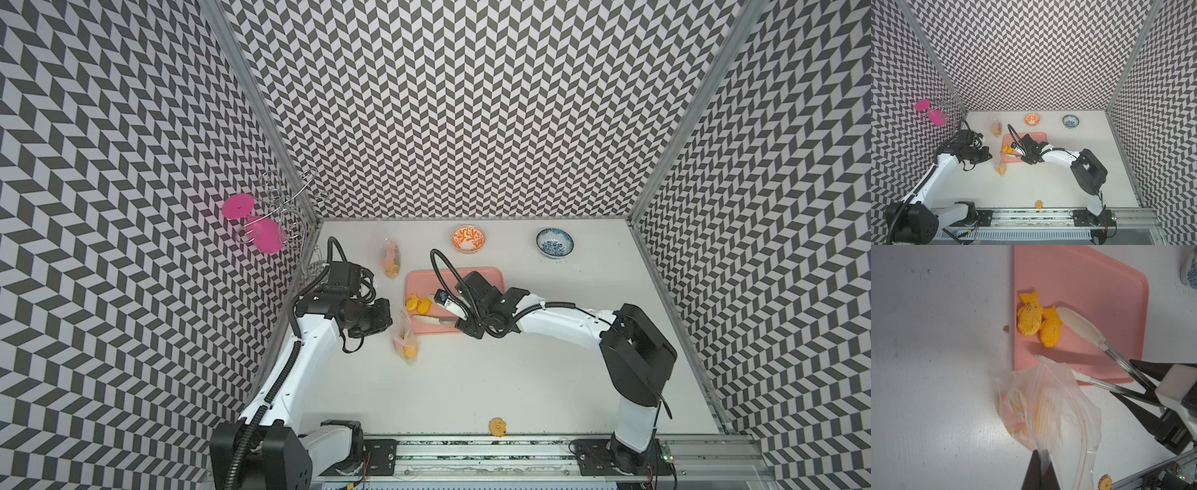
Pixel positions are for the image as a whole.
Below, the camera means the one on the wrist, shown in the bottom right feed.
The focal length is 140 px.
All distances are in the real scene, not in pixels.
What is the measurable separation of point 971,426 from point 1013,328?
0.155 m

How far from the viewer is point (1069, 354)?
0.858ft

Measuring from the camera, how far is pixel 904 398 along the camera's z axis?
0.550ft

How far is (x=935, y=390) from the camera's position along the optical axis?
18.1 cm

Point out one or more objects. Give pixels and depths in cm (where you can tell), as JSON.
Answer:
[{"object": "bag", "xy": [1049, 405]}, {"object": "tray", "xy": [1091, 276], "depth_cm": 26.9}]

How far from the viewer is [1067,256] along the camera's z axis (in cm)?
24.7

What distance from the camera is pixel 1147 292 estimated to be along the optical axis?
1.067 ft

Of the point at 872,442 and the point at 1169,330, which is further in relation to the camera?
the point at 1169,330

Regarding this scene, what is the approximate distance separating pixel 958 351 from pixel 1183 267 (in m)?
0.593

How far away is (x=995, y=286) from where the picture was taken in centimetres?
20.5

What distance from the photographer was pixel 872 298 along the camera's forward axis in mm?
155

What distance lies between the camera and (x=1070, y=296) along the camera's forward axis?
0.254 m

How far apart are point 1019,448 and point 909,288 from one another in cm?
26.0

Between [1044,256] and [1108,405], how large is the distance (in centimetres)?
30.6

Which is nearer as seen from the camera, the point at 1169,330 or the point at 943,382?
the point at 943,382

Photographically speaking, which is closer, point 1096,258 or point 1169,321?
point 1096,258

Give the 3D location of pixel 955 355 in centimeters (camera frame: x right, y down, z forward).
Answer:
(-10.8, -1.4, 18.8)

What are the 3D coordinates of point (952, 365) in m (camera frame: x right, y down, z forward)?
(-0.112, -0.001, 0.187)
